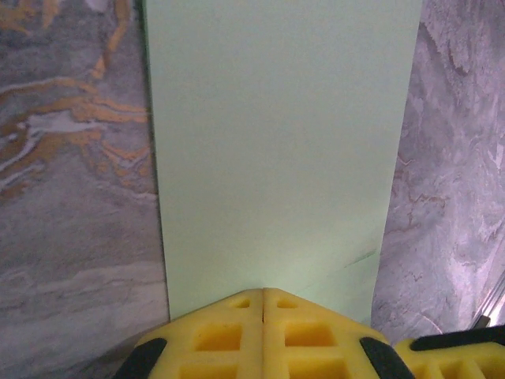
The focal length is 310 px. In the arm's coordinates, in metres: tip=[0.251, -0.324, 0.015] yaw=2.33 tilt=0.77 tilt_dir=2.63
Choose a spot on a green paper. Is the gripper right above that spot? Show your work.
Green paper: at (279, 96)
Spot straight below the gripper: (257, 304)
Gap right in the image: about 0.006 m
Gap up in the image: about 0.060 m
Image right, in the arm's axes = (cos(yaw), sin(yaw)) = (cos(2.33), sin(2.33)) = (-0.688, 0.725)
Image up, in the arm's axes = (-sin(yaw), cos(yaw)) = (-0.725, -0.688)
Move = gap right * image right + gap up * image up = 0.006 * (-0.688, 0.725) + 0.060 * (-0.725, -0.688) = (-0.048, -0.037) m
Goal = tip + move = (0.251, -0.324) + (-0.048, -0.037) = (0.203, -0.361) m
Length of the move = sqrt((-0.048)^2 + (-0.037)^2) = 0.061 m
Lined up (within 0.02 m)? 0.061 >= 0.02, so no
